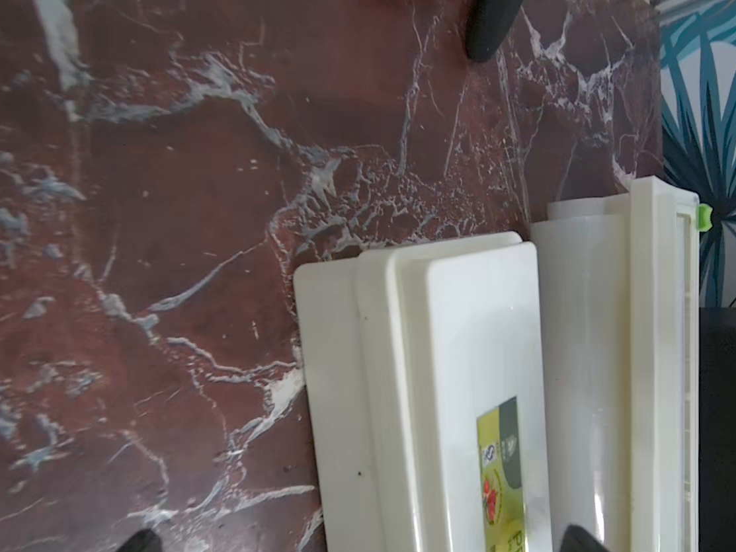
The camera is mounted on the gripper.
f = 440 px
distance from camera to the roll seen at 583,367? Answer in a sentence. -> The distance between the lens and the roll seen at 583,367 is 331 millimetres.
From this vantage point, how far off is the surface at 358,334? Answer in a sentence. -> The camera sees the surface at 358,334 at a depth of 181 millimetres.
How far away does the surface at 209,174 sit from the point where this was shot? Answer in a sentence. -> From the lens, the surface at 209,174 is about 197 millimetres away.
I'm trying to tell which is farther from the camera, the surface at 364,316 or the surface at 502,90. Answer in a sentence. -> Looking at the surface at 364,316 and the surface at 502,90, the one further back is the surface at 502,90.
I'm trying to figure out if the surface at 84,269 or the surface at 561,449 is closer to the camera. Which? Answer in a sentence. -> The nearer to the camera, of the surface at 84,269 and the surface at 561,449, is the surface at 84,269.
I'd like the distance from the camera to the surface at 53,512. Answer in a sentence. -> From the lens, the surface at 53,512 is about 156 millimetres away.
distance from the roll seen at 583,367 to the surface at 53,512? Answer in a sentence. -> Going straight from the roll seen at 583,367 to the surface at 53,512 covers 326 millimetres.
